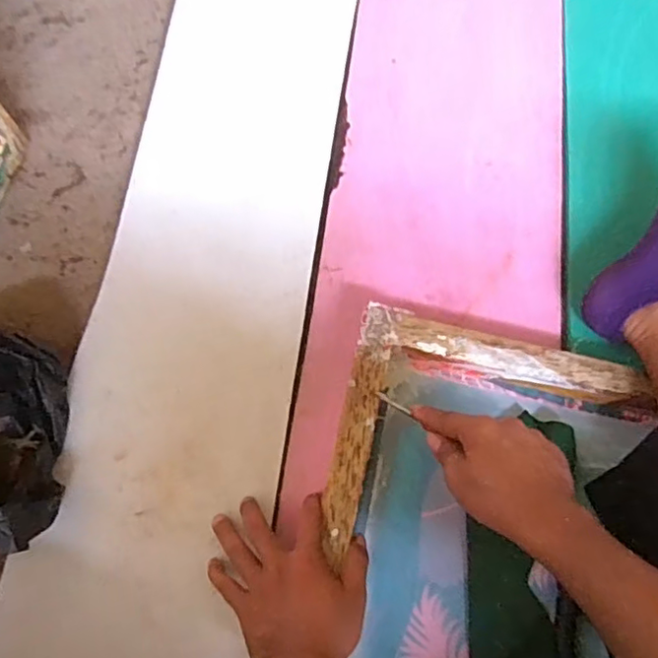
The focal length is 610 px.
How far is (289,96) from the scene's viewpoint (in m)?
0.77

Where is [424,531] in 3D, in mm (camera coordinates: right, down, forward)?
(92, 196, 582)

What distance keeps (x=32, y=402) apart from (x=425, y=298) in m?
0.42

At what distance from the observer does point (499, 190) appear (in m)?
0.72

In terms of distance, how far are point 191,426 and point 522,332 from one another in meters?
0.37

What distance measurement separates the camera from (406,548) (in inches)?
22.78

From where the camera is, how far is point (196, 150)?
0.74 m

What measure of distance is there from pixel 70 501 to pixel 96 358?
6.00 inches

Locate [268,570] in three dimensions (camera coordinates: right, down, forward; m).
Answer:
(-0.053, 0.213, 0.528)

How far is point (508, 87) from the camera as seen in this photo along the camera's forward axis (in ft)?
2.54

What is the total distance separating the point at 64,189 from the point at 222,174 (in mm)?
190

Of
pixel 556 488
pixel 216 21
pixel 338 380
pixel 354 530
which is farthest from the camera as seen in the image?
pixel 216 21

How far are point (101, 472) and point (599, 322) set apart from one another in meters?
0.53

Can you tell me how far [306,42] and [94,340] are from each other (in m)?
0.46

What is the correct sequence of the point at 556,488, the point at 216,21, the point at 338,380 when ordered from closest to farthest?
the point at 556,488 → the point at 338,380 → the point at 216,21

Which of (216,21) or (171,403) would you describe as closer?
(171,403)

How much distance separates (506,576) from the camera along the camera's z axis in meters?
0.56

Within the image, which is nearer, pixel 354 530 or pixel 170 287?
pixel 354 530

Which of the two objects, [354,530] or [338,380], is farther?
[338,380]

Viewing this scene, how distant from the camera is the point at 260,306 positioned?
67.3 centimetres

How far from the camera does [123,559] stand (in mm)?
575

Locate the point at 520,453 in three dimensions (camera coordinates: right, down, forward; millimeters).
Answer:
(152, 99, 483)

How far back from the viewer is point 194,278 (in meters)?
0.69
